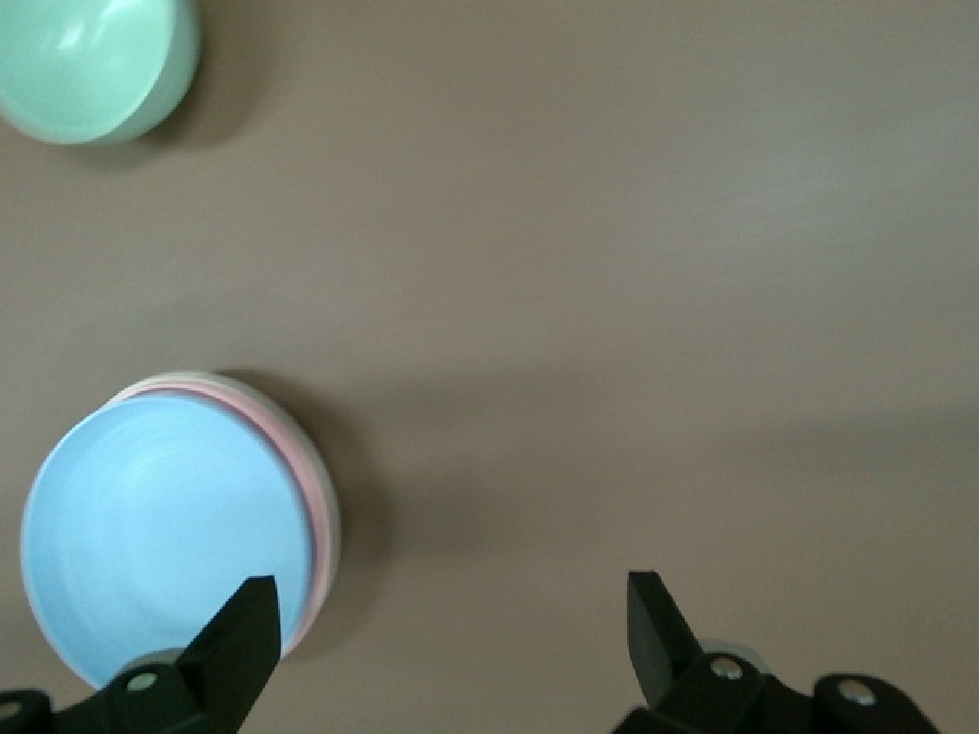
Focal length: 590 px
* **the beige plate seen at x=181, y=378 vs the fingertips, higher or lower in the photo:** higher
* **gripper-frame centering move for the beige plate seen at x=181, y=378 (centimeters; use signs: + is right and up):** -18, 3
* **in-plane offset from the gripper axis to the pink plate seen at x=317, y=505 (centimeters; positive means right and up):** -9, -4
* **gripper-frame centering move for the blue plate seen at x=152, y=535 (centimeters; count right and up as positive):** -20, -7
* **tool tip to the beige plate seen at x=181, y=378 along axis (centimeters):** 21
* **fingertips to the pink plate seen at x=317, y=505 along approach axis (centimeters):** 18
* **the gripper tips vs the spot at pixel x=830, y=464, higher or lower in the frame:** lower
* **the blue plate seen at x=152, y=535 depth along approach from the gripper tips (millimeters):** 197
